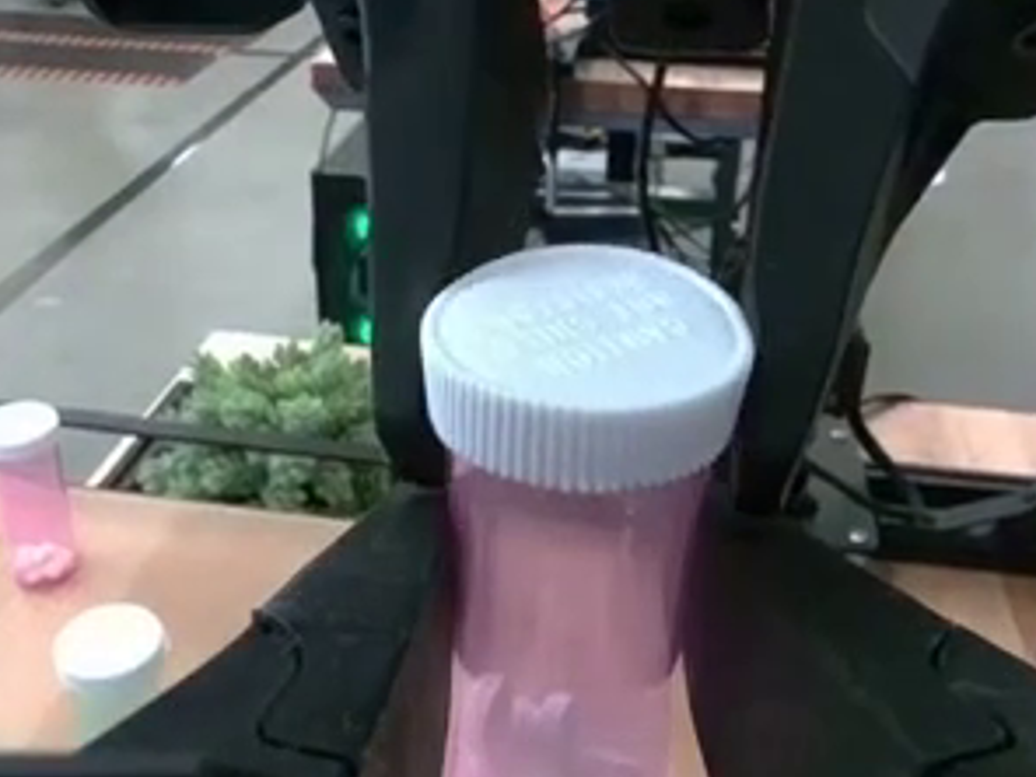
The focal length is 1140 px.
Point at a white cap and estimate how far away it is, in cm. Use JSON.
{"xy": [586, 341], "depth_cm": 9.4}
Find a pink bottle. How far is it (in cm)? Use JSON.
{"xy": [19, 432], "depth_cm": 37.3}
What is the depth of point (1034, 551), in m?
0.616
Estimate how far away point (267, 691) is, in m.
0.065
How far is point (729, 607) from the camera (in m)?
0.087
